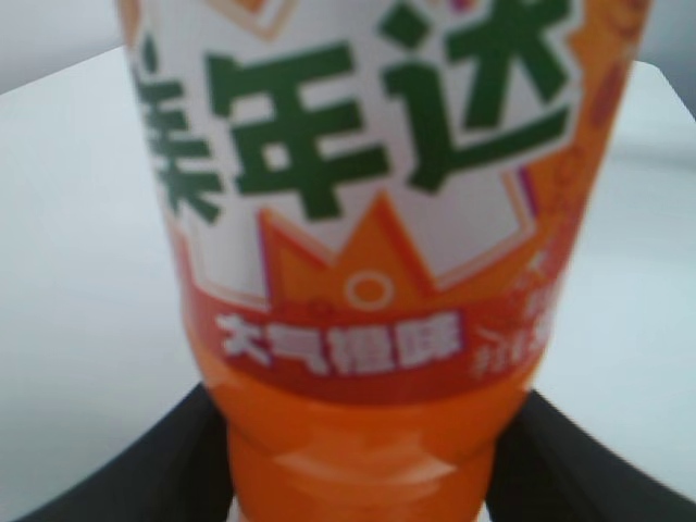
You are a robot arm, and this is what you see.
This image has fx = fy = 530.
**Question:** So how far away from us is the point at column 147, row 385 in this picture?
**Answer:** About 17.3 centimeters

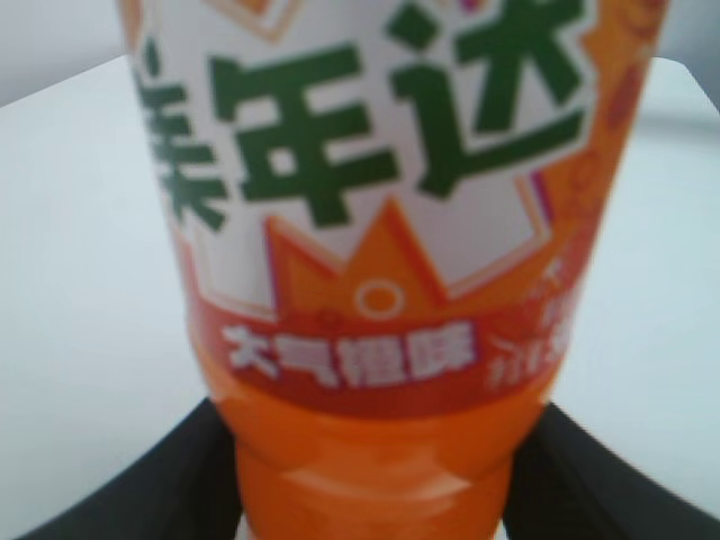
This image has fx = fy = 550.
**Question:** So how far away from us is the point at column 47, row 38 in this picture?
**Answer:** About 43.1 centimeters

